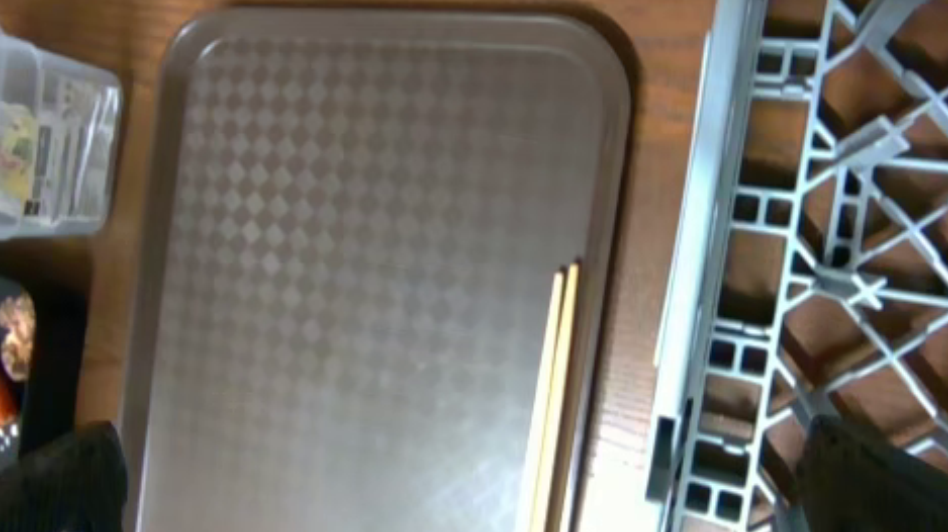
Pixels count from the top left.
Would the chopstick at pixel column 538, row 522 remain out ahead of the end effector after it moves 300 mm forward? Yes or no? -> no
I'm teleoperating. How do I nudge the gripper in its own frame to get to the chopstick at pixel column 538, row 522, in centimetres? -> You'd move 3.6 cm to the right, 20.2 cm down and 17.3 cm forward.
